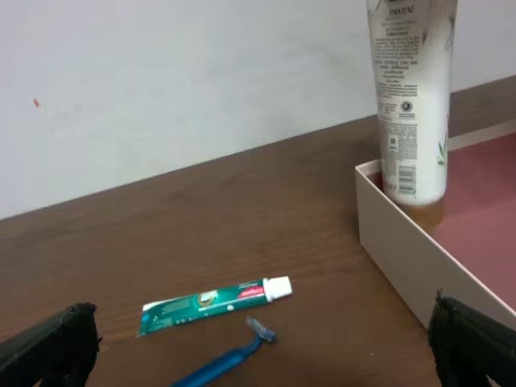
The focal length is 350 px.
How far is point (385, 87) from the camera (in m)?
0.246
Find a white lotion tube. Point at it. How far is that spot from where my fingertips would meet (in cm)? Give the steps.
Where the fingertips would meet: pixel (252, 317), depth ~ 9.5 cm
White lotion tube: pixel (412, 97), depth ~ 23.2 cm
Forward = object depth - fingertip depth = 23.2 - 9.5 = 13.7 cm
Right of the fingertips ~ 10.5 cm
Down from the fingertips ~ -9.8 cm
Distance = sqrt(forward**2 + right**2 + down**2) = sqrt(13.7**2 + 10.5**2 + (-9.8)**2) = 19.8 cm
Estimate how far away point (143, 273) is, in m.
0.394
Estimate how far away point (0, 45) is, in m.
0.475
